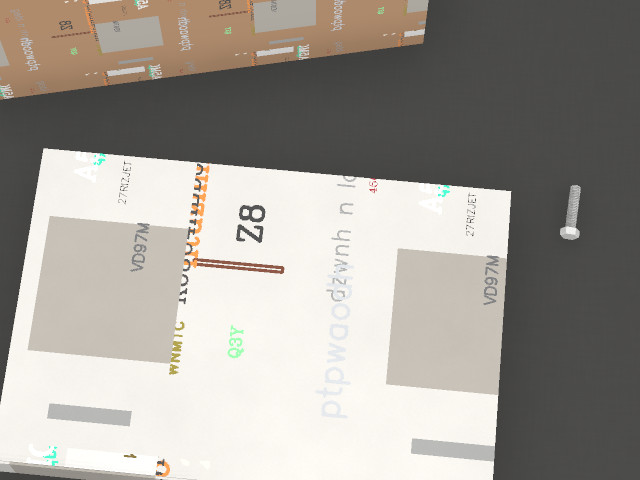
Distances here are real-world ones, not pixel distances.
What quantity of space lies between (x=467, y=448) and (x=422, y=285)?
77 mm

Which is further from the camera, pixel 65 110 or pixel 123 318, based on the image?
pixel 65 110

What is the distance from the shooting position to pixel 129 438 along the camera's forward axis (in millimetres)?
743

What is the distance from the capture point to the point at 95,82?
0.817m

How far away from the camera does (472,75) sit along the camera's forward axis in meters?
0.825

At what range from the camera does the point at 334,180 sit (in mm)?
786

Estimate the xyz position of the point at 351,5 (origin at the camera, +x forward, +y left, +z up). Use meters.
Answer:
(0.782, -0.014, 0.108)

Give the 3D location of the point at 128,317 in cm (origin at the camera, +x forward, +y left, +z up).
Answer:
(76.2, 8.6, -3.5)

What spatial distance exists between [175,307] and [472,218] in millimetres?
141

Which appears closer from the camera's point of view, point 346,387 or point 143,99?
point 346,387

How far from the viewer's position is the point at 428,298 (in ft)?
2.512

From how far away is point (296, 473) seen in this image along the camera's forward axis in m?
0.738

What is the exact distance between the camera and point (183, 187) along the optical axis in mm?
784

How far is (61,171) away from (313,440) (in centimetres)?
17.3

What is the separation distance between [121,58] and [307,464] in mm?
211

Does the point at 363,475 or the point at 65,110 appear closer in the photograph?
the point at 363,475

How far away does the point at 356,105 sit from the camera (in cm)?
81.9
